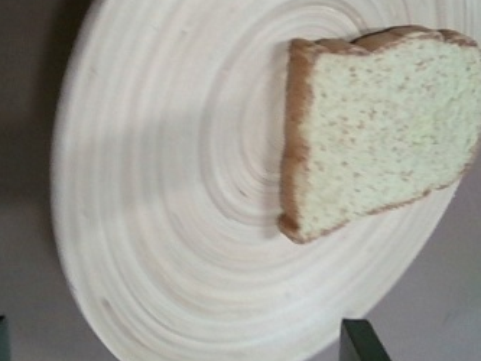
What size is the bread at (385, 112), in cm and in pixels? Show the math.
Physical size ≈ 11.2 cm
Opposite edges: (381, 211), (390, 29)
Size in the image = √((390 - 381)² + (211 - 29)²) = 182 px
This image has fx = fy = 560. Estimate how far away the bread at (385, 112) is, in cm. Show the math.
Depth = focal length × physical size / size in the image = 560 × 11.2 / 182 = 34.5 cm
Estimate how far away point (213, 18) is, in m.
0.247
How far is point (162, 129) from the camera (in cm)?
25.3
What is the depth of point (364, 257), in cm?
37.4
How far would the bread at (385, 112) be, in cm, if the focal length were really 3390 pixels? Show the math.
Depth = focal length × physical size / size in the image = 3390 × 11.2 / 182 = 208.6 cm
